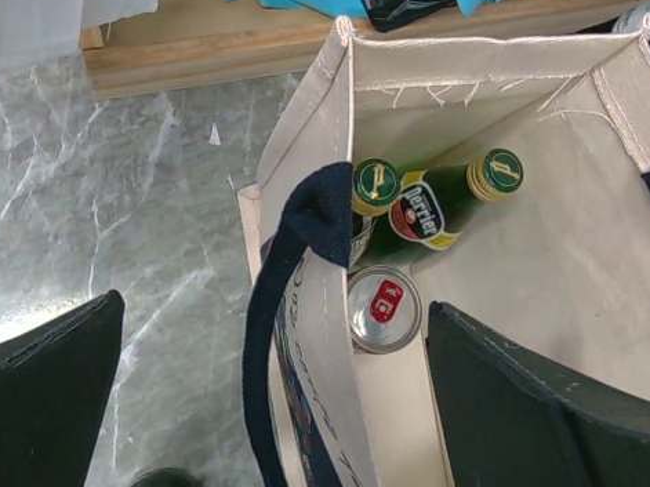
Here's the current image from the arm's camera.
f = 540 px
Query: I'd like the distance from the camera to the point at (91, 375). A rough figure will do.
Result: That's 12 centimetres.
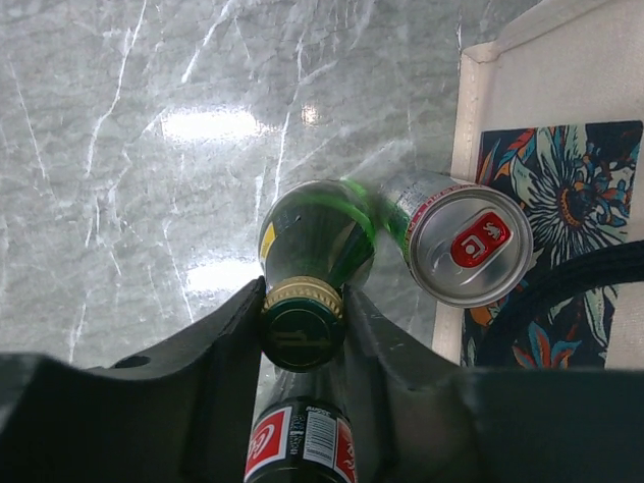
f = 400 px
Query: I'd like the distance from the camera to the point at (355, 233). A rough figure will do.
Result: That's 18 centimetres.
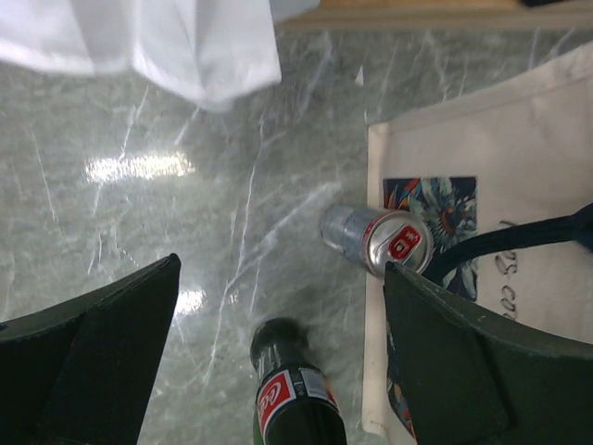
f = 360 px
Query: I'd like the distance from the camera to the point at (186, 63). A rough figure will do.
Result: That's 8 centimetres.
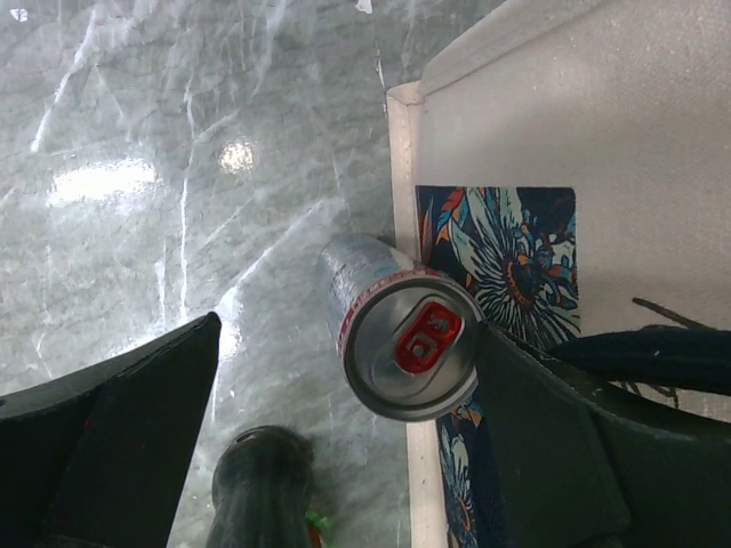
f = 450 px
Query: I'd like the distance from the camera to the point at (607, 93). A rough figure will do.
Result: That's 10 centimetres.
